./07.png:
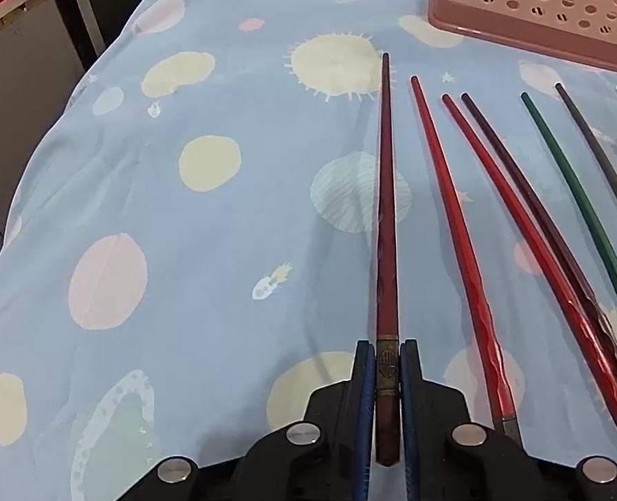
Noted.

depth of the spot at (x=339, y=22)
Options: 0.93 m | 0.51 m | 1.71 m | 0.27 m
0.27 m
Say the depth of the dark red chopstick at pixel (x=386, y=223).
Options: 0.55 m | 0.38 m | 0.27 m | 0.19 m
0.19 m
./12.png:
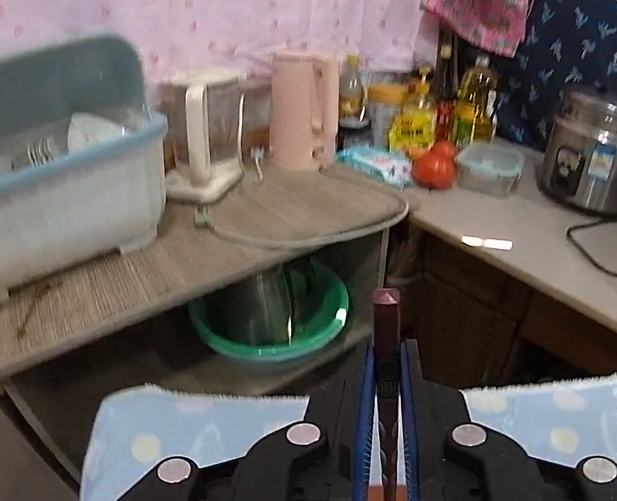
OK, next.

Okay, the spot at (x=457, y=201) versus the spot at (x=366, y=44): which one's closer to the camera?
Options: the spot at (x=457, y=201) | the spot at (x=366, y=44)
the spot at (x=457, y=201)
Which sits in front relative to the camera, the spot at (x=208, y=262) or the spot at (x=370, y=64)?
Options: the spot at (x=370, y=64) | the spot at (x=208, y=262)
the spot at (x=208, y=262)
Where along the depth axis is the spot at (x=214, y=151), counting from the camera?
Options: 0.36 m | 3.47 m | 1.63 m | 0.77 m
0.77 m
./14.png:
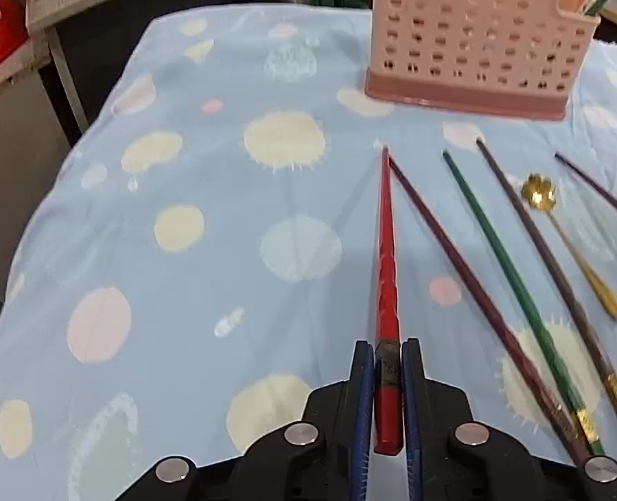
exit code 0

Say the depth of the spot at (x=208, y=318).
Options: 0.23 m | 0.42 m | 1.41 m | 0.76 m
0.23 m
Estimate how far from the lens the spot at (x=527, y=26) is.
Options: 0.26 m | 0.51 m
0.26 m
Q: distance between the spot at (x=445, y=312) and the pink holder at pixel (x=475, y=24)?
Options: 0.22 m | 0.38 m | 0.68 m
0.22 m
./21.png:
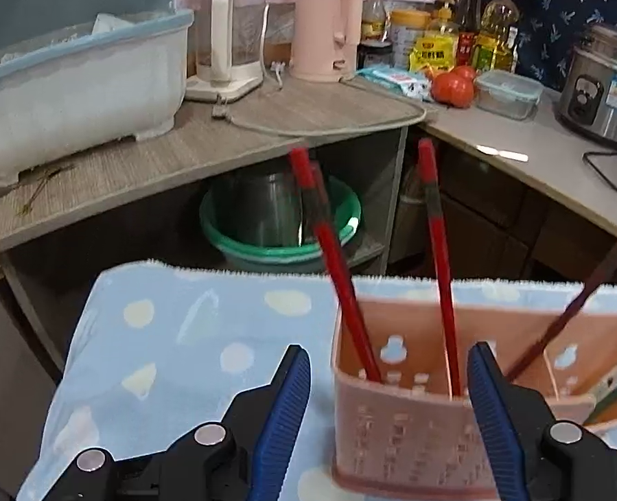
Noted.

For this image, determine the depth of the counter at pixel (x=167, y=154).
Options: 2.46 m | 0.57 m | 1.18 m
0.57 m
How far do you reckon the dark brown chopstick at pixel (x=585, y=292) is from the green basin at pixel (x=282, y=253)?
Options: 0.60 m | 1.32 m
0.60 m
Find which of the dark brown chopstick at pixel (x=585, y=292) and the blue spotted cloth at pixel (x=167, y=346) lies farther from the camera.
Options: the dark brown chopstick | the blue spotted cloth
the blue spotted cloth
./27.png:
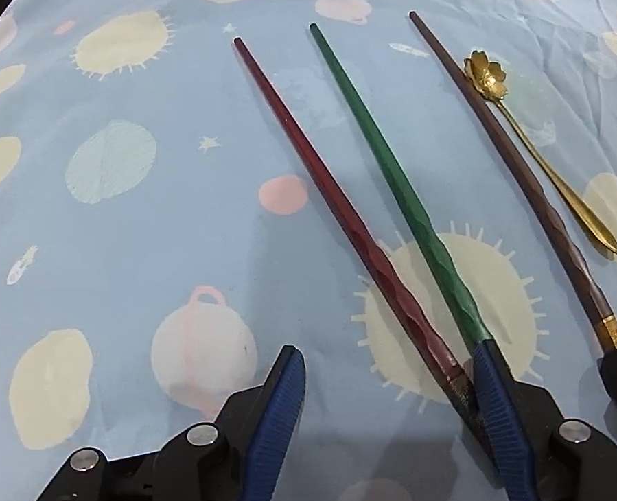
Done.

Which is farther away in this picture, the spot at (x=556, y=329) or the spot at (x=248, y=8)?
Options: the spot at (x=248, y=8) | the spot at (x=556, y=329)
the spot at (x=248, y=8)
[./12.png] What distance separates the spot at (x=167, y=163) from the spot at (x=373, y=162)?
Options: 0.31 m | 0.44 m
0.44 m
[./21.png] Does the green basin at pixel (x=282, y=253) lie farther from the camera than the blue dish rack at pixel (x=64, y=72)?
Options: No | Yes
Yes
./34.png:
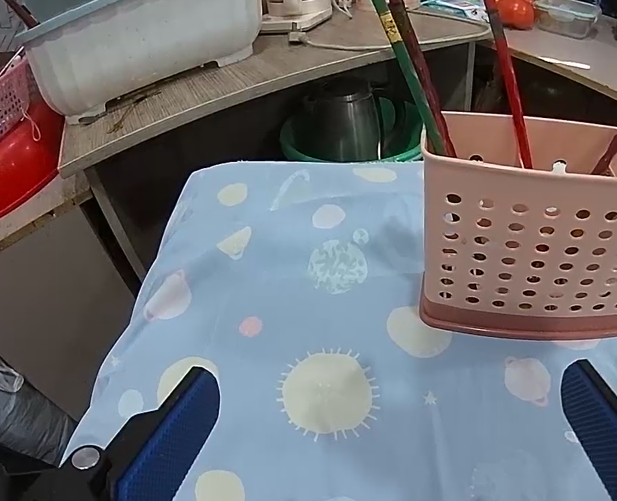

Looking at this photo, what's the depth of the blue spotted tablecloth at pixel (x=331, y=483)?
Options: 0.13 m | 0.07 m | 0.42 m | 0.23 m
0.23 m
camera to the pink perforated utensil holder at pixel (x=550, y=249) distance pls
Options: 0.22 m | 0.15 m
0.22 m
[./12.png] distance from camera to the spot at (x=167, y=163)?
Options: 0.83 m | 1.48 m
0.83 m
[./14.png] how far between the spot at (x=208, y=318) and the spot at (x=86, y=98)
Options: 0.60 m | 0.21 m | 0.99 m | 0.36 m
0.60 m
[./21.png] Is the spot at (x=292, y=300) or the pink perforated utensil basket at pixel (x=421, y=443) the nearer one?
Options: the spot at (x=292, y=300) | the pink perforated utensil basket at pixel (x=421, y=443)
the pink perforated utensil basket at pixel (x=421, y=443)
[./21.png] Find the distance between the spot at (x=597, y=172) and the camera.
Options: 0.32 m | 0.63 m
0.63 m
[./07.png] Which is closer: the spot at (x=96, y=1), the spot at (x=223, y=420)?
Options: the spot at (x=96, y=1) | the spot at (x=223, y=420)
the spot at (x=223, y=420)
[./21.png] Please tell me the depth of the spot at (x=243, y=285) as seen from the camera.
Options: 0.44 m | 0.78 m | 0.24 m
0.44 m
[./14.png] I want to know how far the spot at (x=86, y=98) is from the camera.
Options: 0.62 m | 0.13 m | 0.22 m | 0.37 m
0.62 m
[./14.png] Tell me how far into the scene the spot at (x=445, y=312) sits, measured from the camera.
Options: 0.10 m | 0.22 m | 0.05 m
0.22 m
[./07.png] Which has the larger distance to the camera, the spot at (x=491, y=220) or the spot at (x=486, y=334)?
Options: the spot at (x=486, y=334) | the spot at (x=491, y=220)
the spot at (x=491, y=220)
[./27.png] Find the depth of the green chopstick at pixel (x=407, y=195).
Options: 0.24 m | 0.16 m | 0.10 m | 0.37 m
0.16 m
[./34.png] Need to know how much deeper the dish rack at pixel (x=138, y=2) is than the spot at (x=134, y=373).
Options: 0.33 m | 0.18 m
0.18 m
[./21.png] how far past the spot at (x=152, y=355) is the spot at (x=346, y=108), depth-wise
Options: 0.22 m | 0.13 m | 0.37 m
0.37 m
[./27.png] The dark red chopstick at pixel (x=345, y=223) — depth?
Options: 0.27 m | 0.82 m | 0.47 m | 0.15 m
0.15 m
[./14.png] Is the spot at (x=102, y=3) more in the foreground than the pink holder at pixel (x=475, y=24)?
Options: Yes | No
No
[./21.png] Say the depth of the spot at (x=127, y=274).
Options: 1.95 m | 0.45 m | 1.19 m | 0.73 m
0.45 m
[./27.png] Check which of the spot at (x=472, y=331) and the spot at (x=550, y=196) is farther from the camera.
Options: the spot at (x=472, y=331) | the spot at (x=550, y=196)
the spot at (x=550, y=196)
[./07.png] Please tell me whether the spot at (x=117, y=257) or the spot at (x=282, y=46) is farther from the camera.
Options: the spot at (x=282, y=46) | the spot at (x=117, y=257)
the spot at (x=282, y=46)
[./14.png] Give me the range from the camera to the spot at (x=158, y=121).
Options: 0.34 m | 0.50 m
0.34 m
